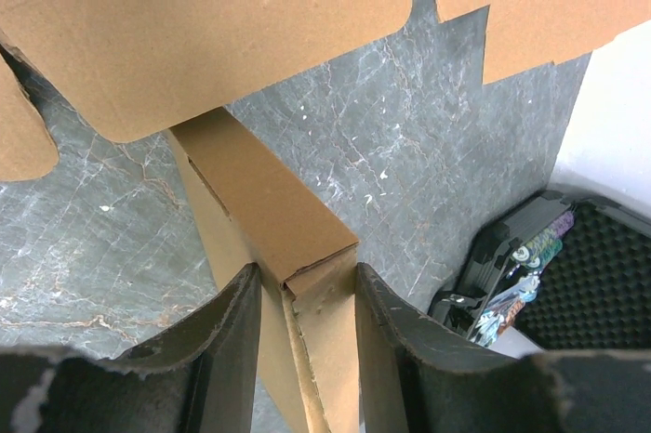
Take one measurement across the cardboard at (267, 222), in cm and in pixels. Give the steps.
True size ≈ 16.9 cm
Opposite edges: (214, 110), (358, 412)
Size in the image = sqrt((358 - 214)^2 + (412 - 110)^2) = 335 px
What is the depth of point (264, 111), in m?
0.242
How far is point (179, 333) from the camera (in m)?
0.087
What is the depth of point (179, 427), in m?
0.057
